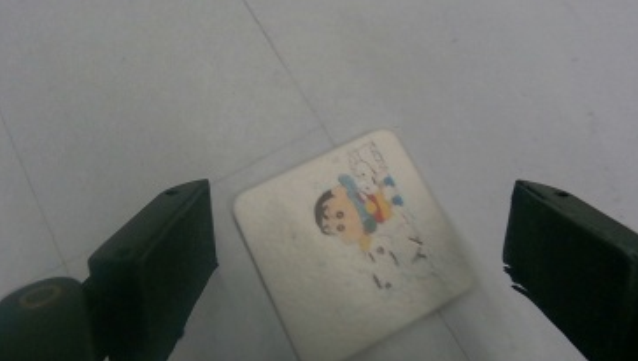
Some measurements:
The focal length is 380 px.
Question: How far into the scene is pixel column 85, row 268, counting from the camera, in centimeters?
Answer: Maybe 11.9cm.

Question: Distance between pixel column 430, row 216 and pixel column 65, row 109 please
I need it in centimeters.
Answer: Straight line: 12.7cm.

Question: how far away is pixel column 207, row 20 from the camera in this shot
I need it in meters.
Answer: It's 0.139m away.

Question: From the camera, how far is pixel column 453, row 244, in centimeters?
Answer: Roughly 11.6cm.

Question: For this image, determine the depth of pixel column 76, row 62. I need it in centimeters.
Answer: Somewhere near 13.5cm.

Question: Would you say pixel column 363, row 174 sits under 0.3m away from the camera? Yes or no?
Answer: yes

